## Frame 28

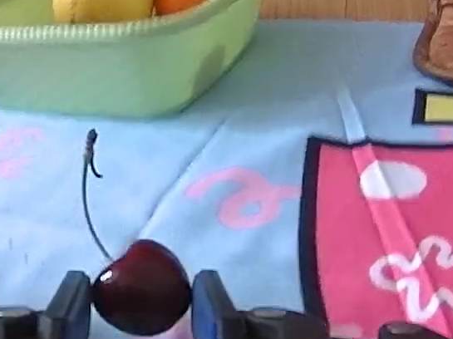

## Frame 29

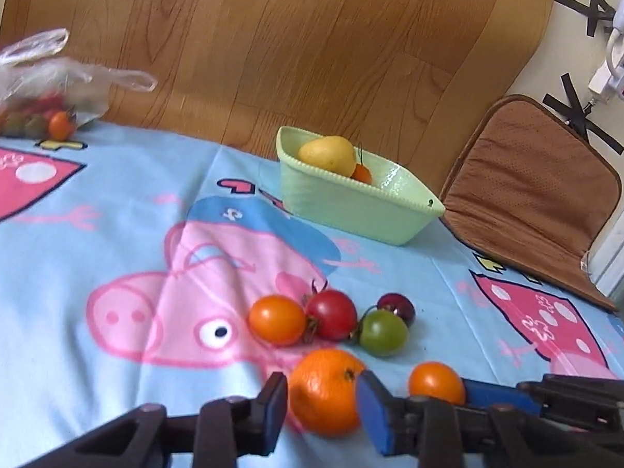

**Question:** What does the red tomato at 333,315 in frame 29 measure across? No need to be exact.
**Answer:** around 0.03 m

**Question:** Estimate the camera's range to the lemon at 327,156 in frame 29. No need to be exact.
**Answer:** around 0.40 m

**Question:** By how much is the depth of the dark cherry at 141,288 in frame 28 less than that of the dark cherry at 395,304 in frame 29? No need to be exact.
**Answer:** 0.12 m

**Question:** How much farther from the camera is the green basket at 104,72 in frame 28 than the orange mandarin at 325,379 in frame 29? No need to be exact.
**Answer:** 0.14 m

